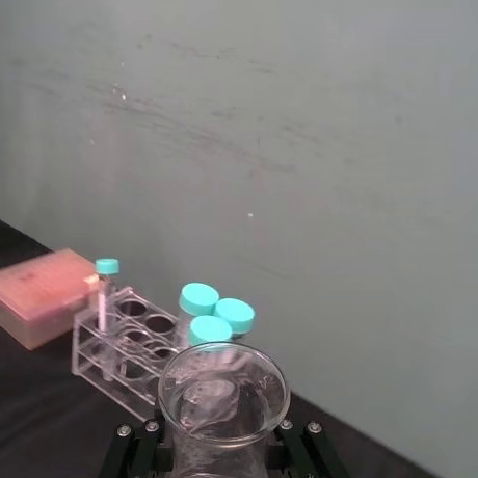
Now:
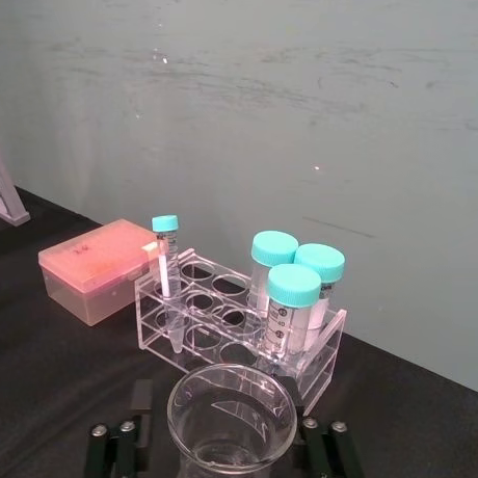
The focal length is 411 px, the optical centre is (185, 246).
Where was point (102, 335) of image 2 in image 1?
[39, 359]
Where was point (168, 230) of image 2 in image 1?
[110, 273]
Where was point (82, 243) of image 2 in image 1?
[28, 270]
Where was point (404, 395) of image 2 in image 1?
hidden
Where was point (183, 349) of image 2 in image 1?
[112, 379]
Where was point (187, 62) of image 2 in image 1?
[144, 102]
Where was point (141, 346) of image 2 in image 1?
[75, 372]
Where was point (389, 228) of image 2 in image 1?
[306, 275]
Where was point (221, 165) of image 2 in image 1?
[166, 200]
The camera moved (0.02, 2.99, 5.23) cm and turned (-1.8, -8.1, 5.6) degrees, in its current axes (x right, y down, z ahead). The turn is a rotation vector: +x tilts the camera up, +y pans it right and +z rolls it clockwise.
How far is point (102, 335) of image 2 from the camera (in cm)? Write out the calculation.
Same point in image 1: (39, 359)
Lens distortion: small
Corrected for the turn = (39, 359) rotated by (1.8, 8.1, -5.6) degrees = (113, 352)
Shift in y = 352 − 335 = 17 px
Pixels from centre = 352 − 246 = 106 px
Depth = (focal length × move down − pixels from centre × move ahead) ÷ shift = (411 × 2.99 − 106 × 5.23) ÷ 17 = (1228.89 − 554.38) ÷ 17 = 674.51 ÷ 17 = 39.7 cm
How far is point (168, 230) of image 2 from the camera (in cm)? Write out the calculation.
Same point in image 1: (110, 273)
Lens distortion: small
Corrected for the turn = (110, 273) rotated by (1.8, 8.1, -5.6) degrees = (171, 264)
Shift in y = 264 − 230 = 34 px
Pixels from centre = 264 − 246 = 18 px
Depth = (focal length × move down − pixels from centre × move ahead) ÷ shift = (411 × 2.99 − 18 × 5.23) ÷ 34 = (1228.89 − 94.14) ÷ 34 = 1134.75 ÷ 34 = 33.4 cm
